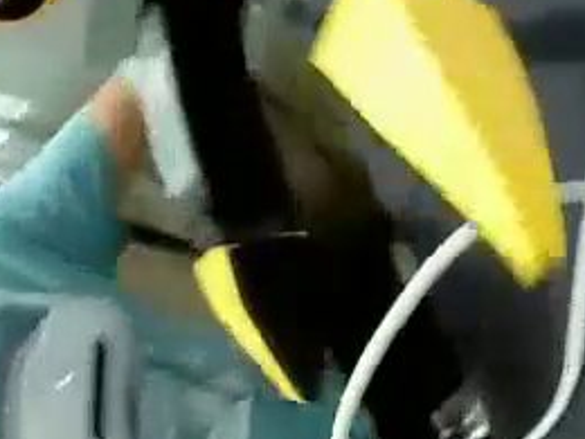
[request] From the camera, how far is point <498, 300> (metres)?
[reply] ~0.303 m
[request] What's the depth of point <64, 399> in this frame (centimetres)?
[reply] ~27.6 cm
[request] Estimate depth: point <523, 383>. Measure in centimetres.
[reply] ~26.8 cm
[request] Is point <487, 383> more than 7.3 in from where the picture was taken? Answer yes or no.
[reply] Yes
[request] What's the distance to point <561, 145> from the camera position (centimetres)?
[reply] ~30.3 cm
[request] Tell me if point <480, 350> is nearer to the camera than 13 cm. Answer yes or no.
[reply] No
